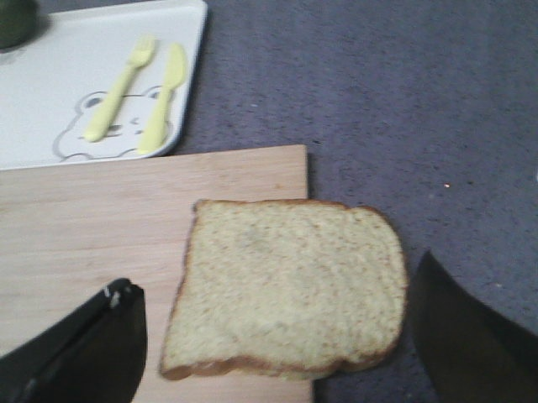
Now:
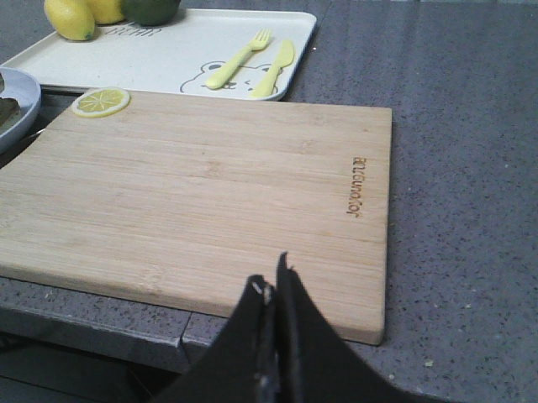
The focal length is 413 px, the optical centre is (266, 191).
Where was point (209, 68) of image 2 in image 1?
[88, 105]
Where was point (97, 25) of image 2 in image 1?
out of view
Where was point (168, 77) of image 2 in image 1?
[40, 130]
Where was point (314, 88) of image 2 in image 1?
[214, 114]
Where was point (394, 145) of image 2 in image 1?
[312, 190]
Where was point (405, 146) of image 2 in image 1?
[324, 188]
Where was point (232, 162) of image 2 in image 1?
[128, 269]
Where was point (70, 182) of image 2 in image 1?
out of view
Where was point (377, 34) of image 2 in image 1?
[277, 13]
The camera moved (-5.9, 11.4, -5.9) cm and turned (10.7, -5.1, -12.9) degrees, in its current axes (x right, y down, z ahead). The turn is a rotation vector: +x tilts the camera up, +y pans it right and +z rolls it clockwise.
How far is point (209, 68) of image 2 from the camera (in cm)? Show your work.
Same point in image 1: (88, 105)
Lens distortion: small
With the camera's turn undone = (88, 105) rotated by (-10.7, 5.1, 12.9) degrees = (148, 153)
Shift in y = 153 - 68 = 85 px
Pixels from centre = 153 - 191 = -38 px
Depth = (focal length · move down - pixels from centre · move ahead) / shift = (413 · 11.4 - (-38) · (-5.9)) / 85 = (4708.2 - 224.2) / 85 = 4484 / 85 = 52.8 cm
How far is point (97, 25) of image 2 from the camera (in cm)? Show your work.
Same point in image 1: out of view, so can't triangulate
Estimated depth ≈ 65.6 cm
